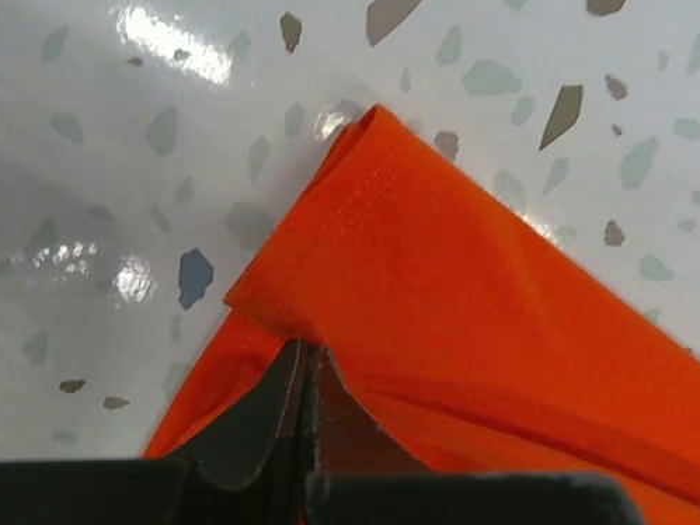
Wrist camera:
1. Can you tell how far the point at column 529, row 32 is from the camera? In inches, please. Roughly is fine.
The depth is 8 inches.
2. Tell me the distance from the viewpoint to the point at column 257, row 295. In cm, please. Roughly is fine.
The camera is 20 centimetres from the point at column 257, row 295.
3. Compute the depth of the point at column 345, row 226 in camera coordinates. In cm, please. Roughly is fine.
The depth is 20 centimetres.
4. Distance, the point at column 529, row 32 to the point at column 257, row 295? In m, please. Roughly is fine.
I'd say 0.14 metres.
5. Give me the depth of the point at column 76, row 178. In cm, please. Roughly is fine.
Looks like 18 centimetres.
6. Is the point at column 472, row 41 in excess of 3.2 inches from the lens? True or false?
true
